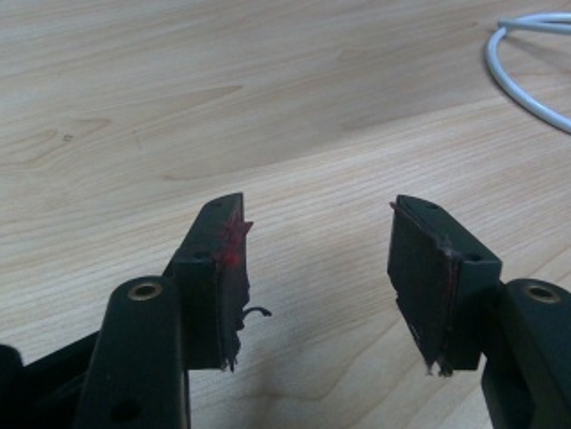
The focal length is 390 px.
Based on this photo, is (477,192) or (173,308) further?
(477,192)

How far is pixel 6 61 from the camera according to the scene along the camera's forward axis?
0.23 meters

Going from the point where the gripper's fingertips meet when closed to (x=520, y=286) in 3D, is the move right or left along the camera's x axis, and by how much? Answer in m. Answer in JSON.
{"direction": "right", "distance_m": 0.033}

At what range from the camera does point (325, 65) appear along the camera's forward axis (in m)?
0.23

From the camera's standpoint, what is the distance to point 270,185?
0.17 meters

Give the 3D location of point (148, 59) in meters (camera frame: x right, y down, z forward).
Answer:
(-0.081, -0.092, 0.230)

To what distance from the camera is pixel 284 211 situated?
0.16 metres

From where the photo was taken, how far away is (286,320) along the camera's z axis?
13.4 cm

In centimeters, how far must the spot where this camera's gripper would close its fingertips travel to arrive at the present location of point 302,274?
4.0

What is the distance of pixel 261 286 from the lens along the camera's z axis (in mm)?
142

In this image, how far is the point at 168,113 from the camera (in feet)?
0.66

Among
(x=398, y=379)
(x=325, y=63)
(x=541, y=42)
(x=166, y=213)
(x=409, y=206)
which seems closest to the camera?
(x=409, y=206)

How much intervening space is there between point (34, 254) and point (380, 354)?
0.438 feet

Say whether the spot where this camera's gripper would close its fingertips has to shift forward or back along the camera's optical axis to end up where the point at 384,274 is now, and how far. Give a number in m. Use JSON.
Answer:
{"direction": "forward", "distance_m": 0.035}

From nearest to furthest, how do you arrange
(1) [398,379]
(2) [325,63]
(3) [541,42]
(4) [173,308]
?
(4) [173,308]
(1) [398,379]
(2) [325,63]
(3) [541,42]

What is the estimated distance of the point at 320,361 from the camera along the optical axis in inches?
4.96

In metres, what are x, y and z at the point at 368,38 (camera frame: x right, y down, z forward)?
(0.054, -0.114, 0.250)

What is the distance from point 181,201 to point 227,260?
0.09 meters

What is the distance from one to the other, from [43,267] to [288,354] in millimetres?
97

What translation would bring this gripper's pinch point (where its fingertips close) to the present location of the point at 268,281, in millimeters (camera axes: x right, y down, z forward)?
(-16, 23, 32)

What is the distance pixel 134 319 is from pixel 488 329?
0.07 meters

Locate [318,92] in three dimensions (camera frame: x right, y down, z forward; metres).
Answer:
(0.018, -0.067, 0.214)

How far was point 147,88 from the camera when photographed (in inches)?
8.37

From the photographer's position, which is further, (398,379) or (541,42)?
(541,42)

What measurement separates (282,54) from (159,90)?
7.8cm

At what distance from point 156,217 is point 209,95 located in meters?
0.08

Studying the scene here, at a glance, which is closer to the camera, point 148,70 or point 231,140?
point 231,140
